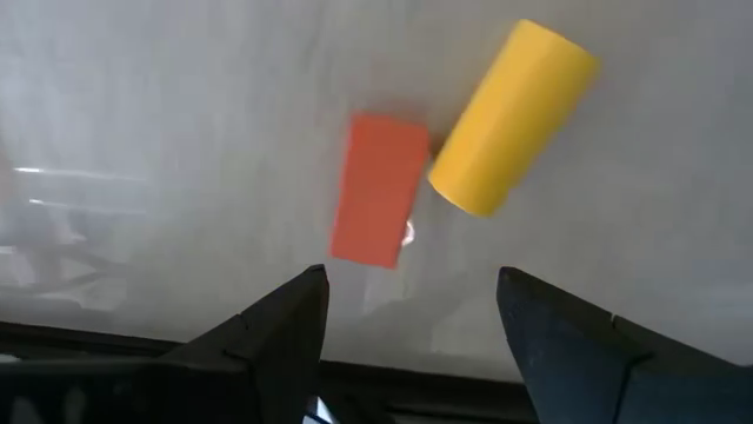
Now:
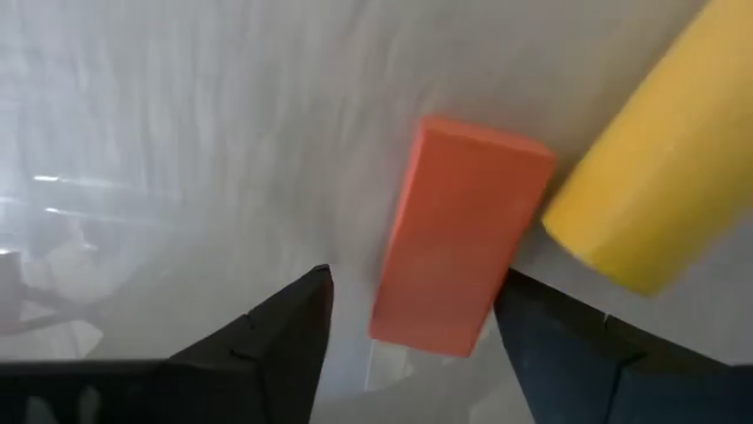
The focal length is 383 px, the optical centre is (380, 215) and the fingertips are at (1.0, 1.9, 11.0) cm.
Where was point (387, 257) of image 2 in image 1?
[337, 208]
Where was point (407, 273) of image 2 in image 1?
[350, 215]
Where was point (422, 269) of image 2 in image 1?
[360, 212]
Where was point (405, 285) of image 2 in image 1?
[351, 225]
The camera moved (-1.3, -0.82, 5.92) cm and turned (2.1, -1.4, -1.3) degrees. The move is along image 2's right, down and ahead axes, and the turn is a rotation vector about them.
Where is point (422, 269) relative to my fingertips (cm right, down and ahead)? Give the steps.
In image 1: (360, 212)
Lens distortion: small
Corrected for the turn = (360, 212) rotated by (-2.1, 1.4, 1.3) degrees = (369, 226)
Shift in x = 369 - 422 = -53 px
Pixels from centre = 369 - 380 = -11 px
Depth = (focal length * move right - pixels from centre * move ahead) / shift = (383 * (-1.3) - (-11) * 5.92) / (-53) = (-497.9 - (-65.12)) / (-53) = -432.78 / (-53) = 8.2 cm
Right of the camera = (x - centre x) * depth / focal length = (422 - 380) * 8.2 / 383 = 0.9 cm
Down from the camera = (y - centre y) * depth / focal length = (269 - 215) * 8.2 / 383 = 1.2 cm
From the fingertips = (right, down, depth) - fingertips = (0.9, 1.2, 8.2) - (1.0, 1.9, 11.0) = (-0.1, -0.7, -2.8) cm
Would closing now pinch that exact spot? maybe
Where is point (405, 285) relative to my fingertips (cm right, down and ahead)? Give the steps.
In image 1: (351, 225)
Lens distortion: small
Corrected for the turn = (351, 225) rotated by (-2.1, 1.4, 1.3) degrees = (360, 238)
Shift in y = 238 - 285 = -47 px
Pixels from centre = 238 - 215 = 23 px
Depth = (focal length * move down - pixels from centre * move ahead) / shift = (383 * (-0.82) - 23 * 5.92) / (-47) = (-314.06 - 136.16) / (-47) = -450.22 / (-47) = 9.6 cm
Right of the camera = (x - centre x) * depth / focal length = (405 - 380) * 9.6 / 383 = 0.6 cm
Down from the camera = (y - centre y) * depth / focal length = (285 - 215) * 9.6 / 383 = 1.8 cm
From the fingertips = (right, down, depth) - fingertips = (0.6, 1.8, 9.6) - (1.0, 1.9, 11.0) = (-0.4, -0.1, -1.4) cm
Would closing now pinch that exact spot? yes
